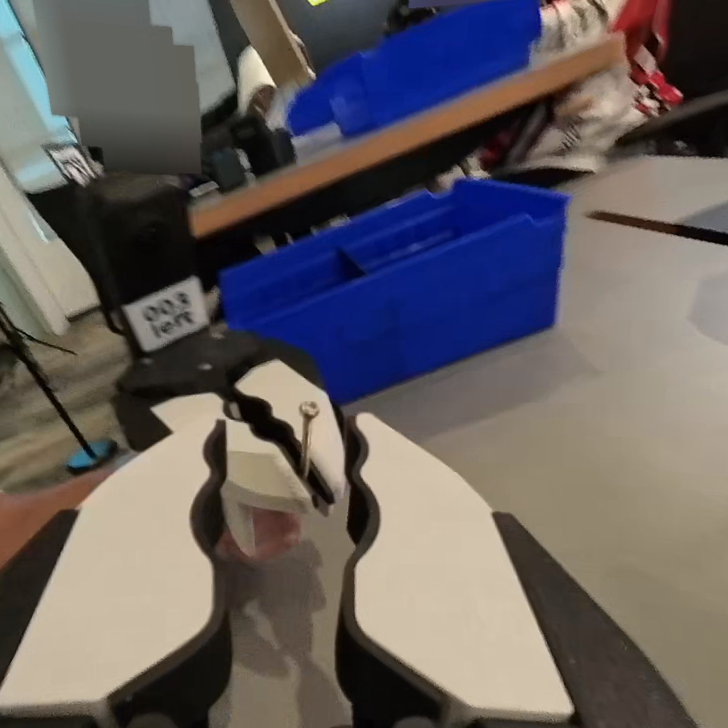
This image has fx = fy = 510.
Pixel x=569, y=29 is at a depth of one hundred six centimetres.
With pixel x=633, y=441 set to zero depth, pixel x=55, y=345 sits at three hundred seventy-five centimetres.
Pixel x=633, y=441 lies at a distance from pixel x=569, y=29 of about ninety-six centimetres.
